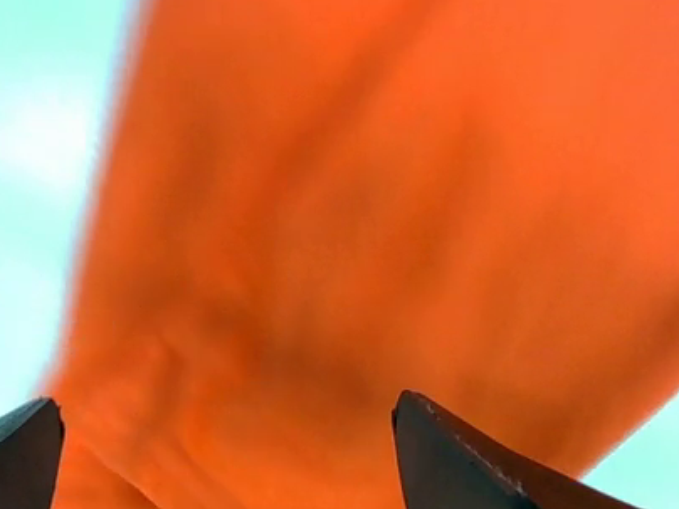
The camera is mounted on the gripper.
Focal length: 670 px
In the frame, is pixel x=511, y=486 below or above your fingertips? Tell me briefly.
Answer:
Pixel x=511, y=486 appears below the fingertips in the frame.
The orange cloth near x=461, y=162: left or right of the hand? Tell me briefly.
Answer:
Right, that's it.
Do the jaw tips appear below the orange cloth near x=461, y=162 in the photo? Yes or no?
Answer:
Yes.
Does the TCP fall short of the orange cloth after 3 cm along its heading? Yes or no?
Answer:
Yes
